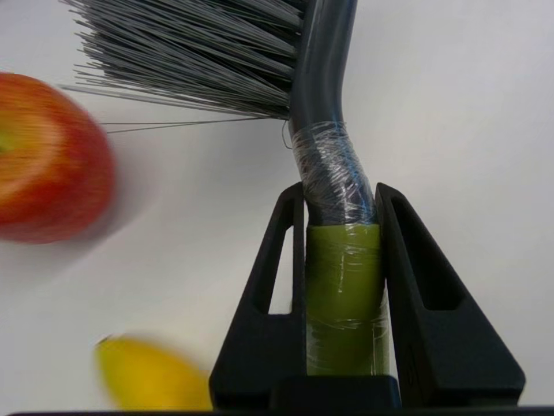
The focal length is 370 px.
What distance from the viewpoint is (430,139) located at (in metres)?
0.235

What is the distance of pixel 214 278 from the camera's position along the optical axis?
22.2 cm

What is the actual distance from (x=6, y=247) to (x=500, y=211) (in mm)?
300

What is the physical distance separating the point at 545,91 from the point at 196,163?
241mm

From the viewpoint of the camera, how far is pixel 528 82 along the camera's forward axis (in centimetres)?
24.1

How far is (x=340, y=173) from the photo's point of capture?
111mm

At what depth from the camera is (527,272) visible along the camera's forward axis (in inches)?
8.26

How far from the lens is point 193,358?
0.695ft

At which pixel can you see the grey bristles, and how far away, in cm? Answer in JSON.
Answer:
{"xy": [201, 58], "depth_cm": 12.9}

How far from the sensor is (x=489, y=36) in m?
0.252

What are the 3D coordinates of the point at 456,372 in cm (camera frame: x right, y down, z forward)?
(3.2, 2.9, 6.2)

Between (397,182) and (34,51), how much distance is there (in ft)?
0.847

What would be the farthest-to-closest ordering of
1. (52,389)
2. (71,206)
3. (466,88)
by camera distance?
(466,88) → (52,389) → (71,206)

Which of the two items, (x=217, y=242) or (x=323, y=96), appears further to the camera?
(x=217, y=242)

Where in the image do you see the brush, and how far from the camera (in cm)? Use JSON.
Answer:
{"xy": [345, 294], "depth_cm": 10.2}

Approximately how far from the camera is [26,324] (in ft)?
0.734

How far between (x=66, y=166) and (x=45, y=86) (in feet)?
0.136

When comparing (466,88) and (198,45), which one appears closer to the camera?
(198,45)

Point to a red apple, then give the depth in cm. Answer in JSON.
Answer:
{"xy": [15, 156], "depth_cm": 17.3}

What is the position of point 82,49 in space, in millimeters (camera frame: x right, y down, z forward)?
(-133, -109, 270)
